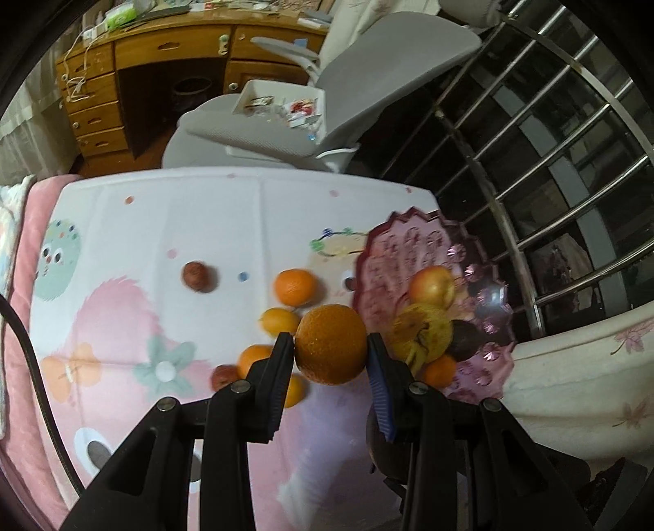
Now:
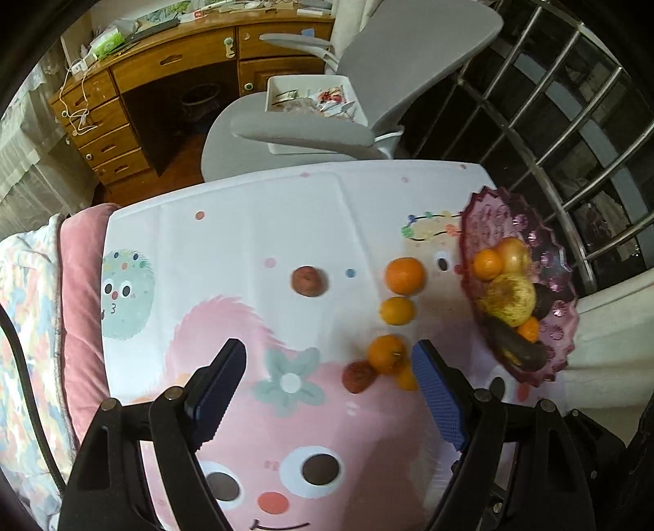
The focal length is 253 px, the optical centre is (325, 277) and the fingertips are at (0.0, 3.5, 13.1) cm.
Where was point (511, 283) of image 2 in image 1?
[421, 314]
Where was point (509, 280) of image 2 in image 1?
[420, 310]
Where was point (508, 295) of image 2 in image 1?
[415, 328]
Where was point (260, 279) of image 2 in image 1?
[160, 267]
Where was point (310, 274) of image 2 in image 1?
[197, 269]
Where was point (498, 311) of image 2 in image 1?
[402, 343]
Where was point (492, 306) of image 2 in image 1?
[395, 336]
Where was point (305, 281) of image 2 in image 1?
[190, 275]
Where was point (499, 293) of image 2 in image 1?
[406, 323]
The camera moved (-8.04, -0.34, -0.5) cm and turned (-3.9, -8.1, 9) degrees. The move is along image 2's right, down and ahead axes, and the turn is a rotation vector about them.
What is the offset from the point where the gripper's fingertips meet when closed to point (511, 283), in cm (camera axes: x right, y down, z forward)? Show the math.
In image 1: (421, 314)
Lens distortion: too large to triangulate
Estimated depth ≈ 23.4 cm
Right of the camera ≈ 21.4 cm
Down from the camera ≈ 0.7 cm
Offset = (right, down, depth) − fingertips = (21.4, 0.7, 23.4) − (0.0, 3.5, 13.1) = (21.4, -2.8, 10.3) cm
Is that point where the fingertips would close? no
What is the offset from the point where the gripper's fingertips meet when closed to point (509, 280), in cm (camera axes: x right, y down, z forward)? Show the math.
In image 1: (420, 310)
Lens distortion: too large to triangulate
Estimated depth ≈ 23.6 cm
Right of the camera ≈ 21.3 cm
Down from the camera ≈ 0.3 cm
Offset = (right, down, depth) − fingertips = (21.3, 0.3, 23.6) − (0.0, 3.5, 13.1) = (21.3, -3.2, 10.5) cm
Is that point where the fingertips would close? no
